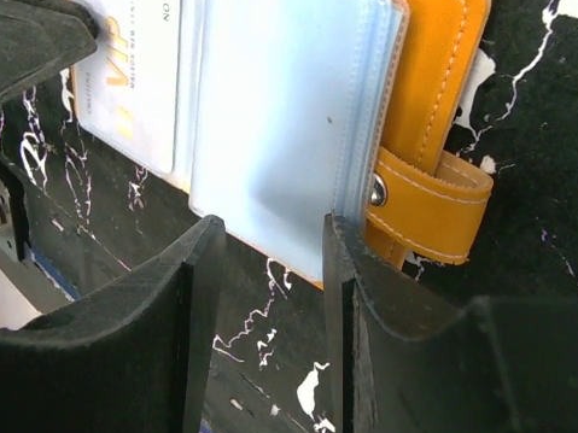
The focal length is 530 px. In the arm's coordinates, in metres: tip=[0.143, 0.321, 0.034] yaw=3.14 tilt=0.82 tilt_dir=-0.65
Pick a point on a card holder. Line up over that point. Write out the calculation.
Card holder: pixel (422, 220)
Going straight down, the gripper lands at: (290, 214)
Offset right in the image ≈ 0.041 m
Offset up in the image ≈ 0.013 m
Image right, in the arm's axes = (cos(yaw), sin(yaw)) = (cos(3.14), sin(3.14)) = (-1.000, 0.002)
Image up, in the arm's axes = (-sin(yaw), cos(yaw)) = (-0.002, -1.000)
Move = offset right × image right + offset up × image up = 0.041 × (-1.000, 0.002) + 0.013 × (-0.002, -1.000) = (-0.041, -0.013) m
New position = tip + move = (0.143, 0.321) + (-0.041, -0.013) = (0.102, 0.308) m
Distance to move = √((-0.041)² + (-0.013)²) = 0.043 m
Lined up before moving (within 0.02 m)? 0.043 ≥ 0.02, so no
